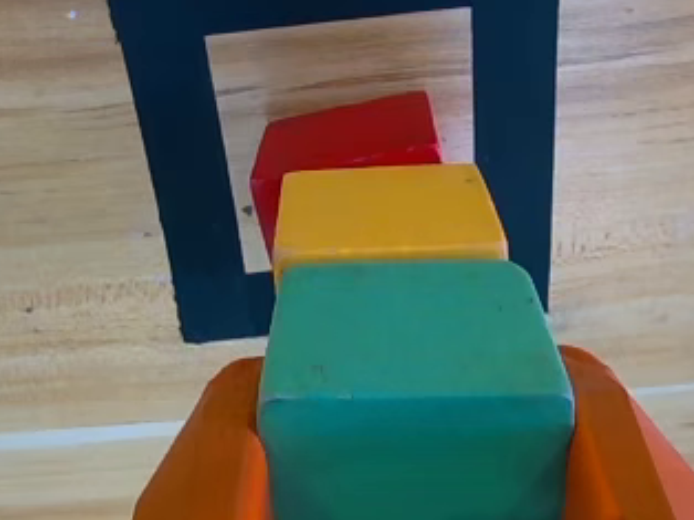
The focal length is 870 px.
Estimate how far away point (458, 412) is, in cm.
11.2
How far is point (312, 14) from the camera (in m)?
0.20
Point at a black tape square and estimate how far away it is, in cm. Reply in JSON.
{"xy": [518, 85], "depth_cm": 20.8}
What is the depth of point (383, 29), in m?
0.20
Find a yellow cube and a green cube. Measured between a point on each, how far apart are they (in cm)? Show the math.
Yellow cube: pixel (387, 215), depth ~ 15.0 cm
Green cube: pixel (412, 430), depth ~ 11.3 cm
Difference in the image plane ~ 3.3 cm
Depth difference = 15.0 - 11.3 = 3.7 cm
Straight-line distance = sqrt(difference in the image plane**2 + depth difference**2) = sqrt(3.3**2 + 3.7**2) = 5.0 cm
